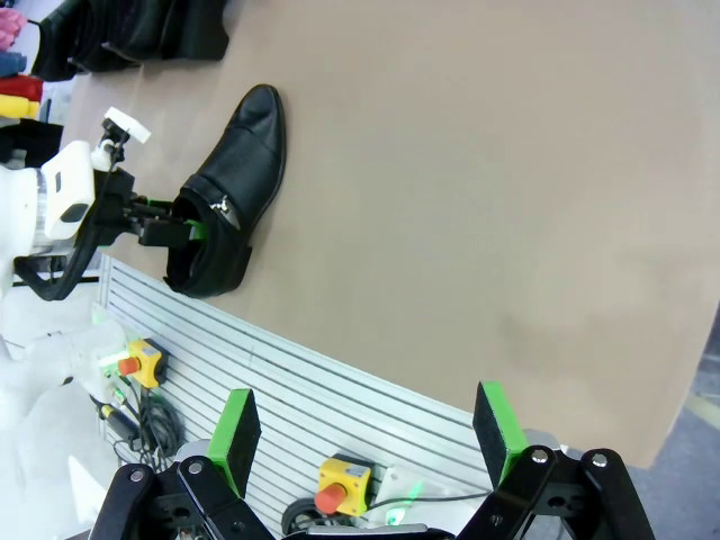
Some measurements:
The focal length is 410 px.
Do you think the spot at pixel x=669, y=251 or the spot at pixel x=273, y=444 is closer to the camera?
Answer:
The spot at pixel x=669, y=251.
From the camera, how far is the spot at pixel x=162, y=350? A rough figure will do.
Answer:
~806mm.
what is distance of the spot at pixel x=368, y=312 to the camera
A rough figure will do.
Answer:
~453mm.
From the camera, how far is the spot at pixel x=587, y=275? A rough figure will do.
Answer:
~355mm.
